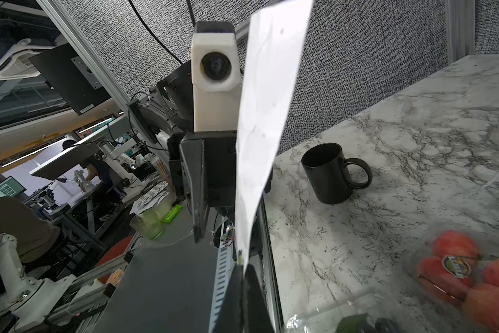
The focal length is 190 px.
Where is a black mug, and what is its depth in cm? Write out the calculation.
Position in the image: (330, 173)
Opposite edges: (325, 143), (349, 196)
Size in pixels = √((349 - 325)² + (196 - 143)²) = 58 px
Real size ≈ 12.2 cm
Distance = focal length · real size / size in pixels = 190 · 12.2 / 58 = 40.0 cm
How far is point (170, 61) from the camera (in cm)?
65.9
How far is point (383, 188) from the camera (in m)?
0.40
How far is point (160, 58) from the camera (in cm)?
65.4
